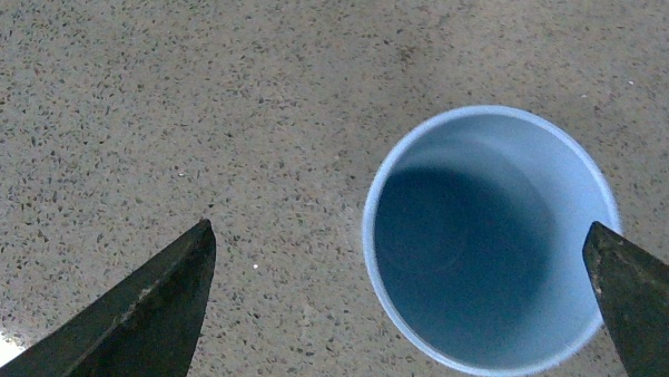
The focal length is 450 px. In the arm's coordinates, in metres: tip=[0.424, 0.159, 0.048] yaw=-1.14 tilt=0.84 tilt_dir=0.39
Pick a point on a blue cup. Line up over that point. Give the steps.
Blue cup: pixel (436, 232)
Going straight down, the gripper lands at: (382, 246)
Error right in the image ≈ 0.040 m
Error up in the image ≈ 0.016 m
Image right, in the arm's axes = (cos(yaw), sin(yaw)) = (cos(-1.14), sin(-1.14)) = (0.418, -0.909)
Image up, in the arm's axes = (-sin(yaw), cos(yaw)) = (0.909, 0.418)
Move = error right × image right + error up × image up = 0.040 × (0.418, -0.909) + 0.016 × (0.909, 0.418) = (0.031, -0.030) m
New position = tip + move = (0.424, 0.159) + (0.031, -0.030) = (0.455, 0.129) m
Length of the move = √(0.031² + (-0.030)²) = 0.043 m
Lined up before moving (within 0.02 m)? 0.043 ≥ 0.02, so no
